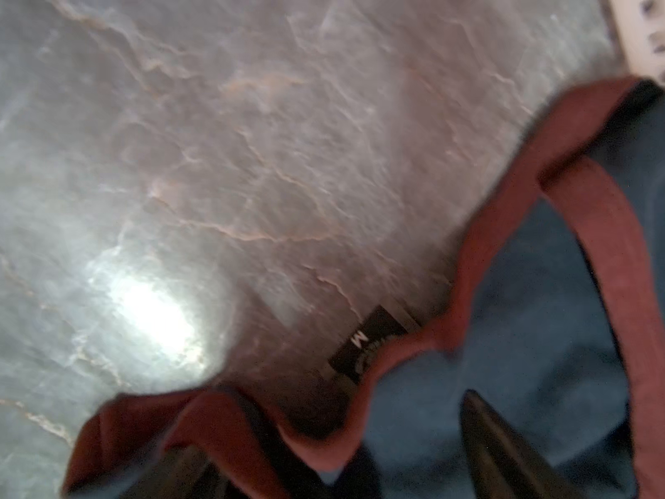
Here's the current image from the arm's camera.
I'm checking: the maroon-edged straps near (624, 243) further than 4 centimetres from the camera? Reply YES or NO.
YES

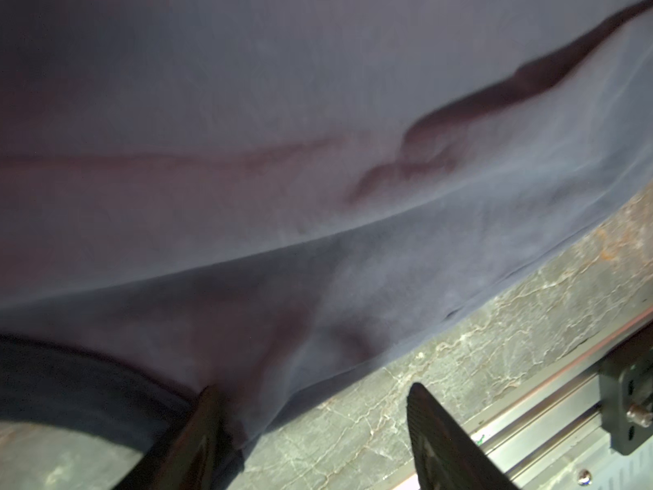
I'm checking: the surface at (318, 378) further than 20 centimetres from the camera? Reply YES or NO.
NO

